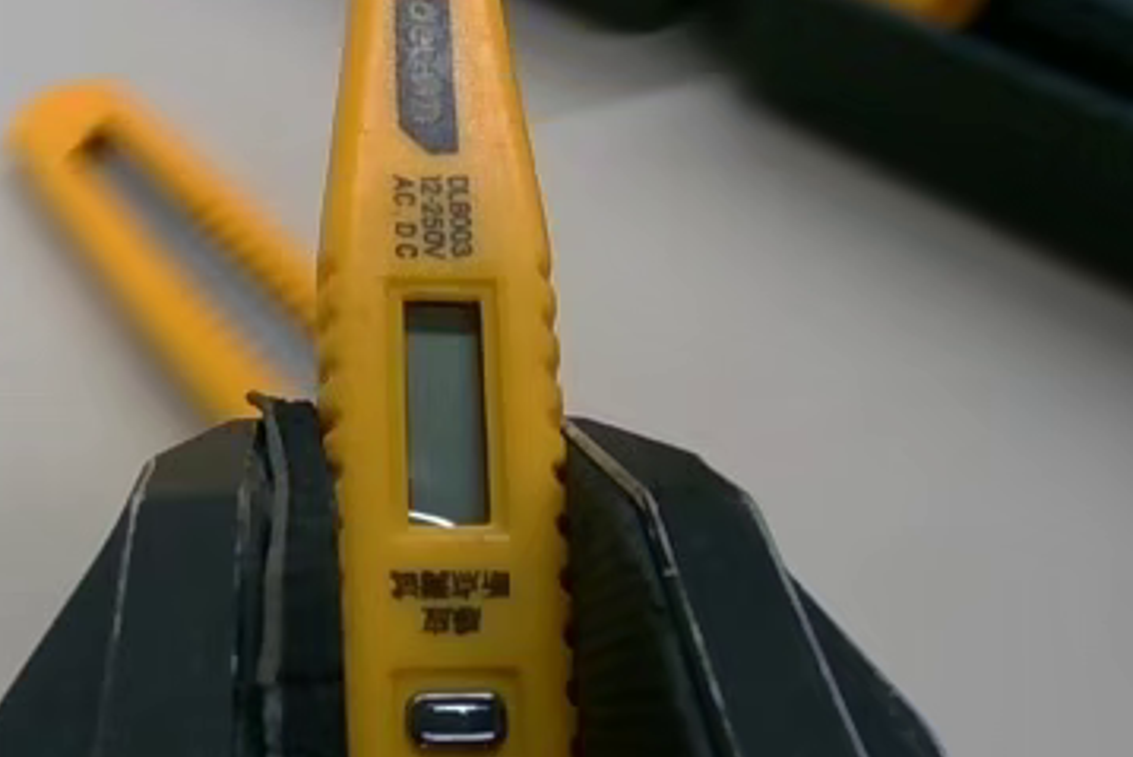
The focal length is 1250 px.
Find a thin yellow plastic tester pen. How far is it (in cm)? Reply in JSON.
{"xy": [444, 375], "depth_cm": 8.3}
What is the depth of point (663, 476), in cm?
7.5
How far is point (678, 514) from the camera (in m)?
0.072
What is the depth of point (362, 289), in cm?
8.5
